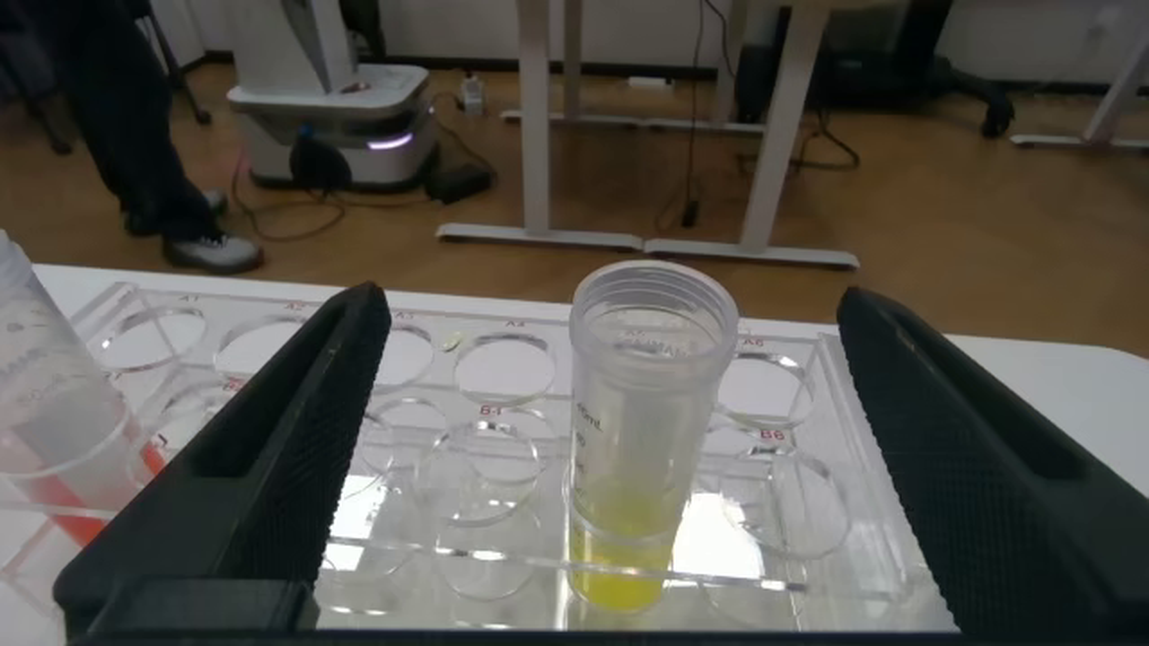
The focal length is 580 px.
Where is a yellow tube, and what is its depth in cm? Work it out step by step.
Location: (647, 449)
Opposite edges: (575, 406), (708, 423)
Size in pixels = √((708 − 575)² + (423 − 406)²) = 134 px
Real size ≈ 2.5 cm
Depth = focal length × real size ÷ size in pixels = 580 × 2.5 ÷ 134 = 10.8 cm
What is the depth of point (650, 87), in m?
2.795
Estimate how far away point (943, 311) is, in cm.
147.1
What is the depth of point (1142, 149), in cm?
226.4
